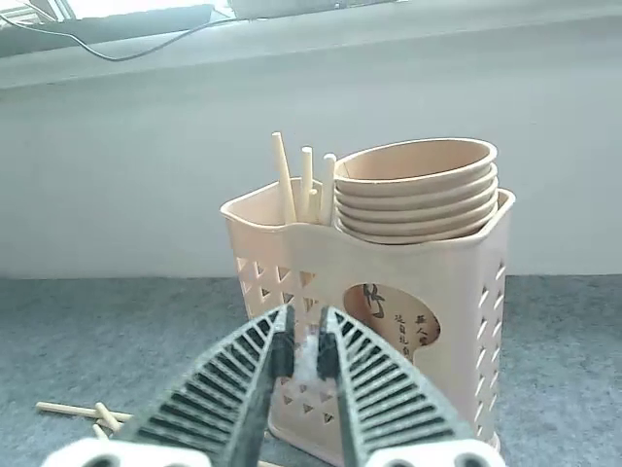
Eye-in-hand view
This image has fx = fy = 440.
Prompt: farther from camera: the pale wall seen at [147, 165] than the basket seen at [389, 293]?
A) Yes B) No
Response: A)

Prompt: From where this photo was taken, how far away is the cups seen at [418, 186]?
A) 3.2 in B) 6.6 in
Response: B)

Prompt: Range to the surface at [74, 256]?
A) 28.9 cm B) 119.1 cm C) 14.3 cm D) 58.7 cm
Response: D)

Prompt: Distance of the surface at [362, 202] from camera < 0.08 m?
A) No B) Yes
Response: A)

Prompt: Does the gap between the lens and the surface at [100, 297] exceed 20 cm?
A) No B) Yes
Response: B)

